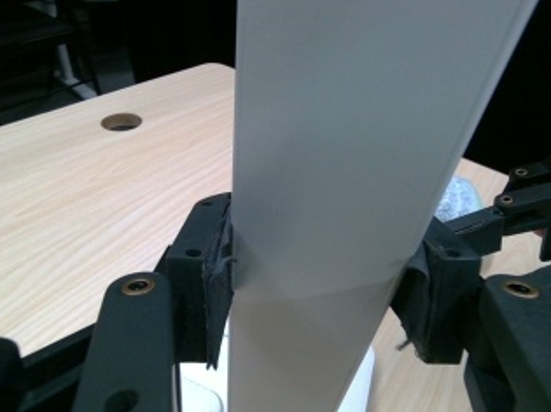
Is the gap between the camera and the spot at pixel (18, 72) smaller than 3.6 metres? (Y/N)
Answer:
Y.
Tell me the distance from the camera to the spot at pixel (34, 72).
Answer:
1.900 metres.
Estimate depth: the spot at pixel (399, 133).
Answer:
0.065 metres.
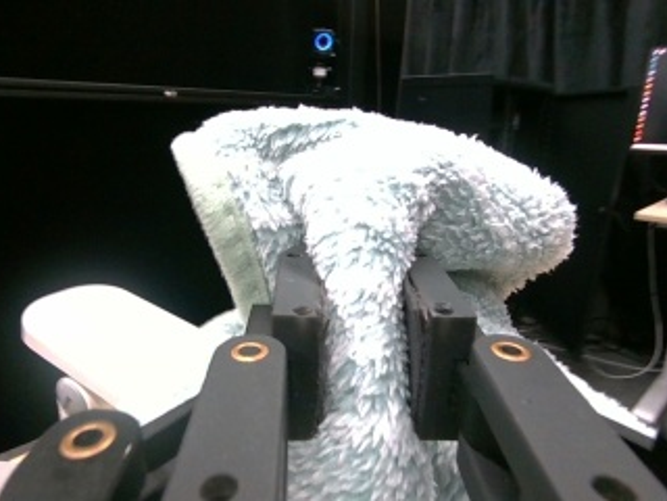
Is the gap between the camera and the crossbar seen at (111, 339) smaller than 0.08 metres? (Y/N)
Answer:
N.
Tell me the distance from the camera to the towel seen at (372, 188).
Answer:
0.090 metres.
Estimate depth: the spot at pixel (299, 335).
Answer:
0.075 metres.
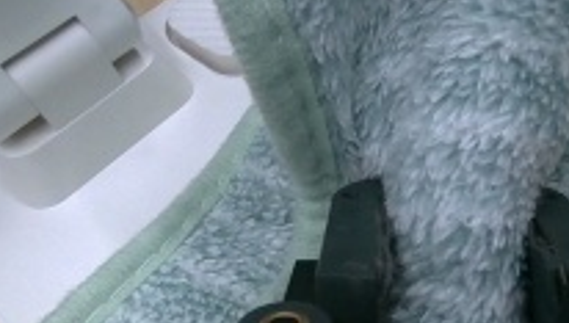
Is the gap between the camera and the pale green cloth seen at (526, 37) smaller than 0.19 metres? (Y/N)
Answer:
Y.
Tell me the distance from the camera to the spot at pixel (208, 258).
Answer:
0.120 metres.
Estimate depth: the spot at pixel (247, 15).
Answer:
0.086 metres.
